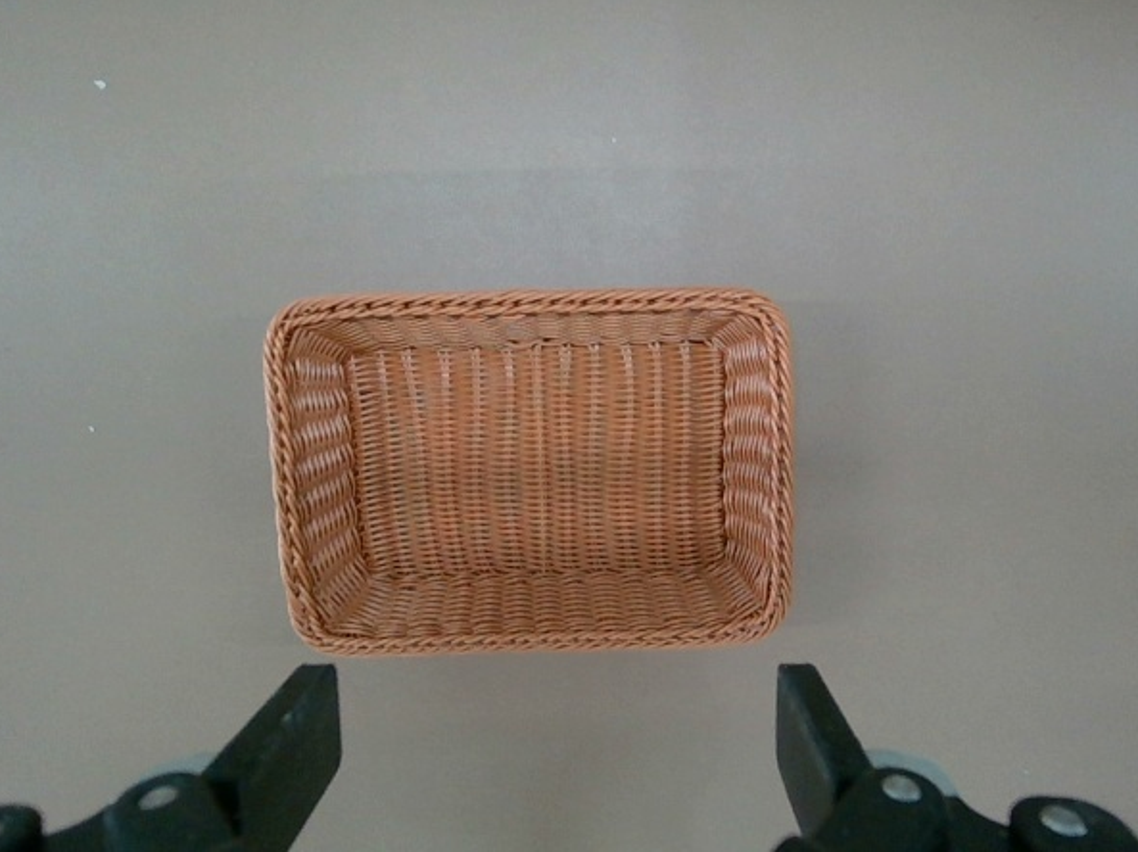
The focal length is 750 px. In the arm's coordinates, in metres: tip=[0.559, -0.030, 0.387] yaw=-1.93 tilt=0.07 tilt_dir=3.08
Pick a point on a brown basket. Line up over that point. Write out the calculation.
Brown basket: pixel (513, 469)
Going straight down, the gripper lands at: (582, 406)
Offset right in the picture ≈ -0.052 m
Offset up in the picture ≈ -0.045 m
Picture right, in the arm's axes = (cos(yaw), sin(yaw)) = (cos(-1.93), sin(-1.93)) = (-0.352, -0.936)
Picture up, in the arm's axes = (-sin(yaw), cos(yaw)) = (0.936, -0.352)
Move = offset right · picture right + offset up · picture up = -0.052 · (-0.352, -0.936) + (-0.045) · (0.936, -0.352) = (-0.024, 0.065) m
New position = tip + move = (0.559, -0.030) + (-0.024, 0.065) = (0.535, 0.035) m
Distance to move = √((-0.024)² + 0.065²) = 0.069 m
Lined up to begin with (within 0.02 m)? 0.069 ≥ 0.02, so no
